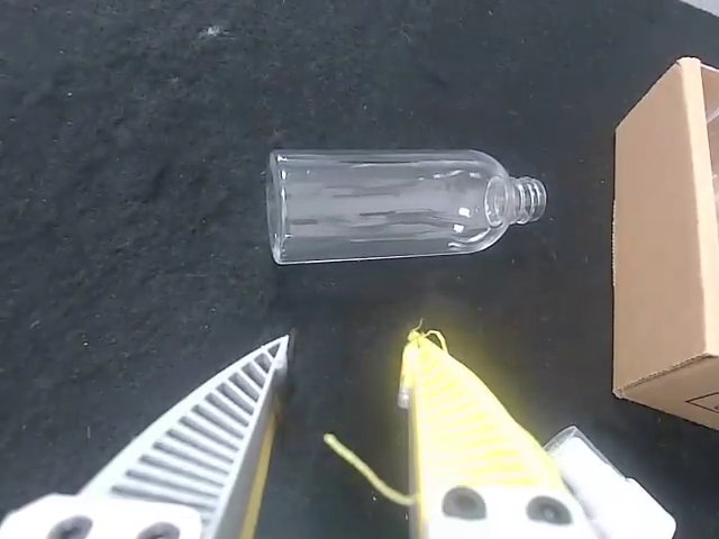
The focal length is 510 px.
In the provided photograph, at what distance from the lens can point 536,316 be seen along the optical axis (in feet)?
0.720

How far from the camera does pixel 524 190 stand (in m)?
0.209

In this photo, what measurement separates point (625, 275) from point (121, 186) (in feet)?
0.724

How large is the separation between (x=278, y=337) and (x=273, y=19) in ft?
0.586

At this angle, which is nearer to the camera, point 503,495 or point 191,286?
point 503,495

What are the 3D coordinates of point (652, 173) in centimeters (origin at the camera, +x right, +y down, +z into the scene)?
(13.7, -4.0, 23.1)

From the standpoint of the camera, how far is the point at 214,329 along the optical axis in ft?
0.638

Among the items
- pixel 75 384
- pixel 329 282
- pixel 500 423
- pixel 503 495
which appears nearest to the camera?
pixel 503 495

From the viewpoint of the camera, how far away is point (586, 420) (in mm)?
202

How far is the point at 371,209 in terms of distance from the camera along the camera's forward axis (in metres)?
0.193

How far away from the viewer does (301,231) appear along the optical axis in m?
0.184

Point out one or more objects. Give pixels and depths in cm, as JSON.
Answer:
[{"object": "spare bottle", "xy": [382, 207], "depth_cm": 19.5}]

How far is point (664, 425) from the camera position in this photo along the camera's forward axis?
0.207 meters

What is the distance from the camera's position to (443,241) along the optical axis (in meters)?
0.208

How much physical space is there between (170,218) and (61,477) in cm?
10.2

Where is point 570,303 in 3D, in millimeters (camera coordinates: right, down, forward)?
(98, 18, 225)

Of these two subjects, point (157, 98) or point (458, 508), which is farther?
point (157, 98)

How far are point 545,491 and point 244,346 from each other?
134mm
